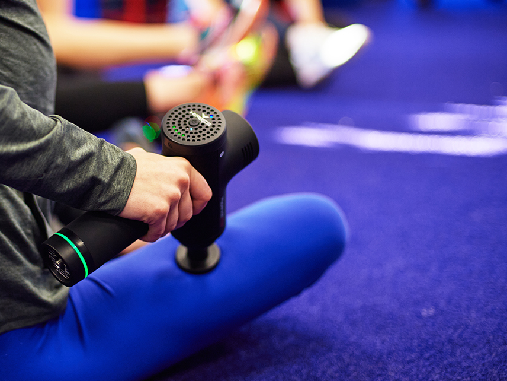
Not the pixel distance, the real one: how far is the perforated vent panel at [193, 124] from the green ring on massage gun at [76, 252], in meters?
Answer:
around 0.160 meters
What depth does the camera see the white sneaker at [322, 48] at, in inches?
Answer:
around 78.1 inches
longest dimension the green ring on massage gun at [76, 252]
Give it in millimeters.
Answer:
around 44 millimeters
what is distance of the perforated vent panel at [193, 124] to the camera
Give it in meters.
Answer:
around 0.653 meters
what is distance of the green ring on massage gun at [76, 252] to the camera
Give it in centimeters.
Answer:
around 60.5 centimeters
